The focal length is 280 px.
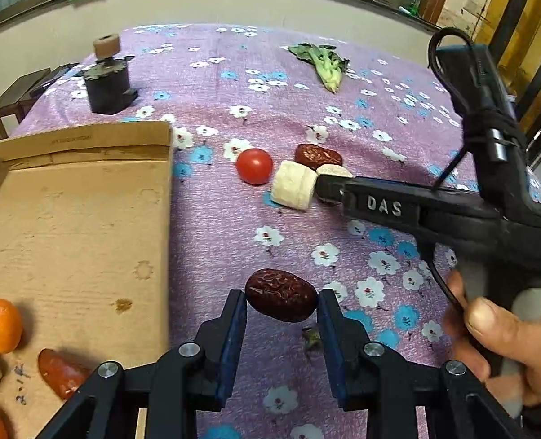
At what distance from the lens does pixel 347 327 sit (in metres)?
0.09

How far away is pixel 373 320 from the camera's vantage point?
174 millimetres

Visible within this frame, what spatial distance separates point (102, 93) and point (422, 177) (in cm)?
36.0

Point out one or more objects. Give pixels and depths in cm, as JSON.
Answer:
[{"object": "red fruit", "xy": [63, 374], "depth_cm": 9.4}, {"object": "dark red date", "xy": [281, 295], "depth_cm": 11.5}, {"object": "cardboard tray", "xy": [70, 219], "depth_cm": 17.8}]

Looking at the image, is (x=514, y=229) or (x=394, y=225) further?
(x=394, y=225)

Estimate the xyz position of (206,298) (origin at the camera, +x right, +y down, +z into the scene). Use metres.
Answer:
(-0.041, 0.050, 0.169)

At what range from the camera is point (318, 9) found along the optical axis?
3.177 ft

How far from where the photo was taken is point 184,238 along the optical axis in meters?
0.19

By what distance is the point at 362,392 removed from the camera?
0.06 metres

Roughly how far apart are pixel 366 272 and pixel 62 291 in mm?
220

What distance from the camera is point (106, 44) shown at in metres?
0.22

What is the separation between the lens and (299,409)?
13.3cm

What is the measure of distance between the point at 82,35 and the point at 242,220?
4.751ft

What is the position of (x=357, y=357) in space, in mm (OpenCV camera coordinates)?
(26, 42, 75)

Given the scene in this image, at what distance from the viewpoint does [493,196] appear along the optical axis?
9.1 cm

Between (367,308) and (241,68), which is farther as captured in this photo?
(241,68)

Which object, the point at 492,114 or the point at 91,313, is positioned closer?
the point at 492,114

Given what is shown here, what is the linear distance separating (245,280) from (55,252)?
146mm
